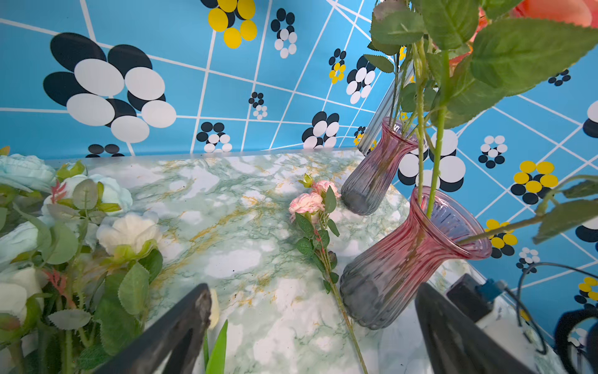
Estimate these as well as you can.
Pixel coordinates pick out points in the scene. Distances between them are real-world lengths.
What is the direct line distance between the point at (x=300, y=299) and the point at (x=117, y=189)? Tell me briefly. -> Around 30.5 centimeters.
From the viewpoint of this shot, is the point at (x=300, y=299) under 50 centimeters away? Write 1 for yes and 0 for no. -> 1
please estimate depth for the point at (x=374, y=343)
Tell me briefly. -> The camera is 32.7 centimeters from the point at (x=374, y=343).
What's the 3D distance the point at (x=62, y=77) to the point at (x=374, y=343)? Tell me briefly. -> roughly 61.6 centimeters
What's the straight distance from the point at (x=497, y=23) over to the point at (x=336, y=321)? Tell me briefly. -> Approximately 37.0 centimeters.
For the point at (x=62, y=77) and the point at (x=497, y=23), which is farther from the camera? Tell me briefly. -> The point at (x=62, y=77) lies farther out.
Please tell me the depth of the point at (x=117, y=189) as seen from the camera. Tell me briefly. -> Roughly 28.9 centimeters.
